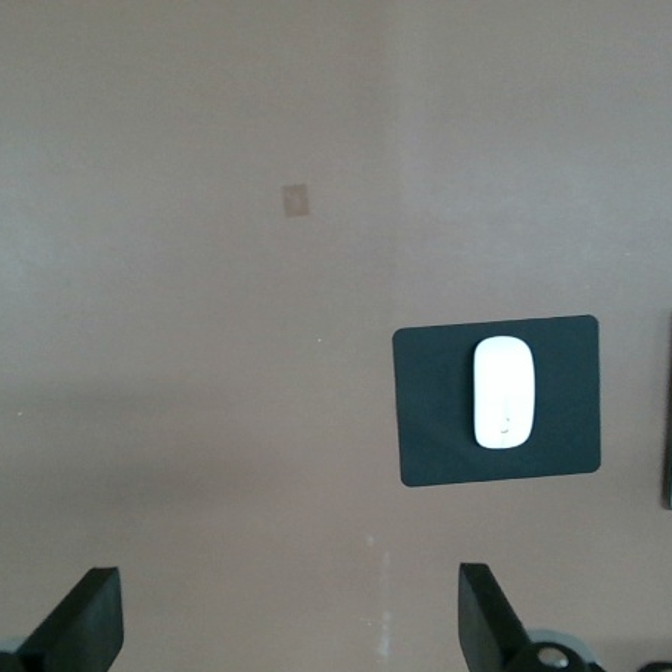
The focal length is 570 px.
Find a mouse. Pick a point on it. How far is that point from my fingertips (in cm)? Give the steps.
Where the fingertips would meet: pixel (292, 576), depth ≈ 16.4 cm
Mouse: pixel (503, 357), depth ≈ 56.3 cm
Ahead = object depth − fingertip depth = 56.3 − 16.4 = 39.9 cm
Right of the fingertips ≈ 18.2 cm
Down from the fingertips ≈ -6.5 cm
Distance = √(ahead² + right² + down²) = √(39.9² + 18.2² + (-6.5)²) = 44.3 cm
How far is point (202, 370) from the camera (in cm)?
56.7
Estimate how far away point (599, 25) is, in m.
0.53
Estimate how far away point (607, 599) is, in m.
0.61
